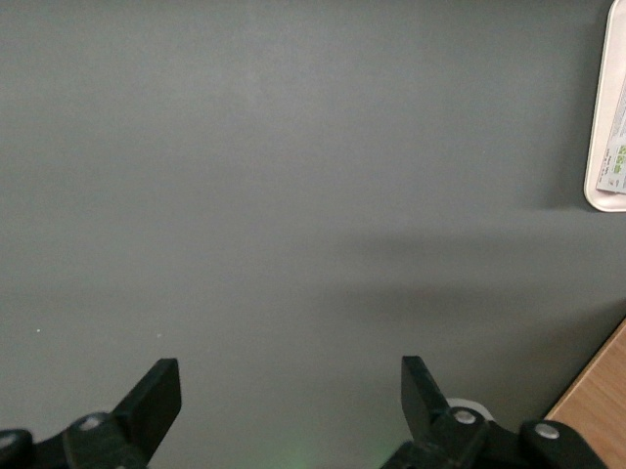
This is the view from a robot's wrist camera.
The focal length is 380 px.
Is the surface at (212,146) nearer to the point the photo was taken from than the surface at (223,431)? Yes.
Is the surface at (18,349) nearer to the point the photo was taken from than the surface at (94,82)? No.
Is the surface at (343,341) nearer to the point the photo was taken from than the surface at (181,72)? No.
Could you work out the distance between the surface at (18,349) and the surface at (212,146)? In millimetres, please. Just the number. 488
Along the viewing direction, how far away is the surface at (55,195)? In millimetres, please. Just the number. 558
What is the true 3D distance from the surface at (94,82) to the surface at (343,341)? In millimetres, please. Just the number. 509
